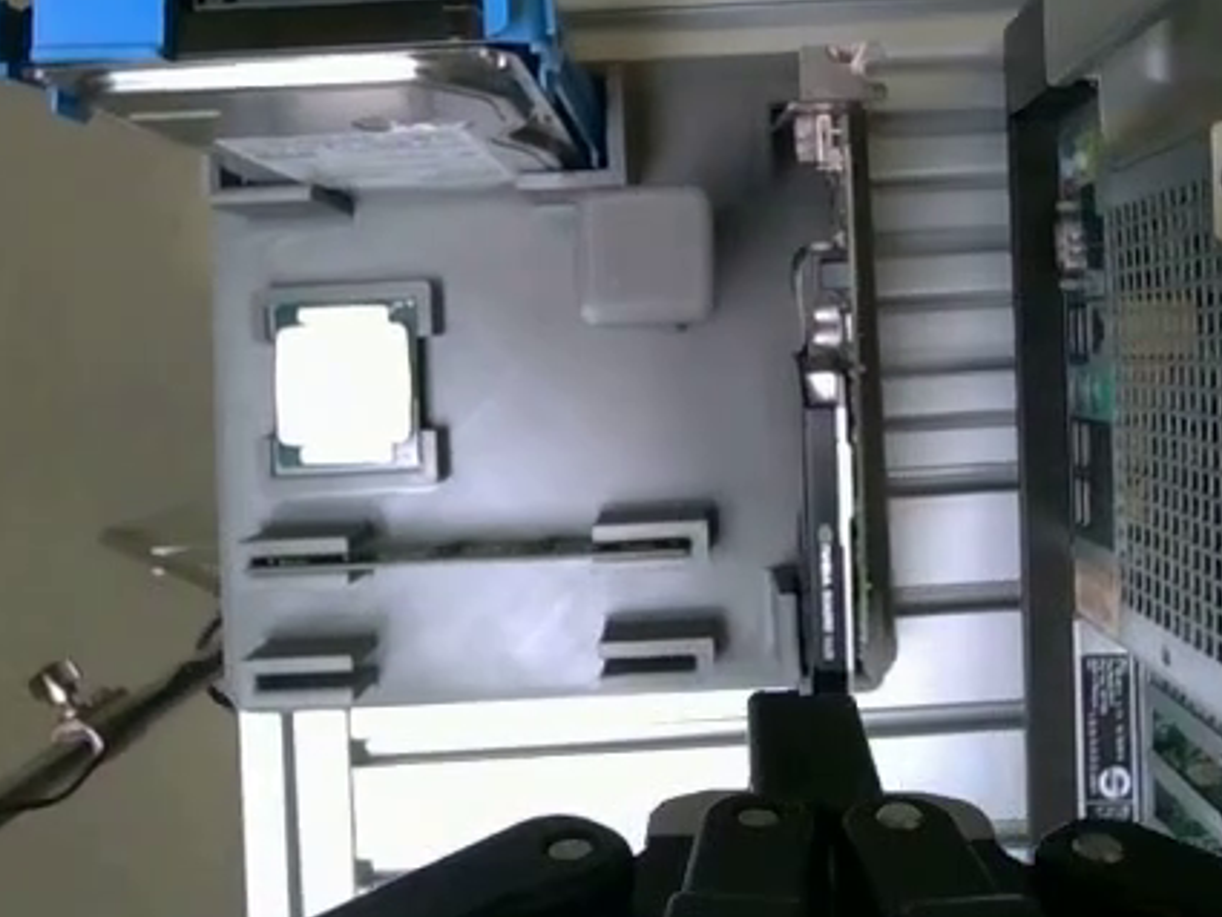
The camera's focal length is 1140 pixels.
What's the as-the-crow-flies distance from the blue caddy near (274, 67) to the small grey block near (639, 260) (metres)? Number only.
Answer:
0.083
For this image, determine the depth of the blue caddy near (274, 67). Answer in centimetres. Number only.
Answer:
22.7
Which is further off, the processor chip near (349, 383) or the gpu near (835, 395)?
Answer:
processor chip
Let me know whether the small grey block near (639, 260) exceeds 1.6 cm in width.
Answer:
Yes
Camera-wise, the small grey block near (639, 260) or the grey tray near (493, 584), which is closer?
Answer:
small grey block
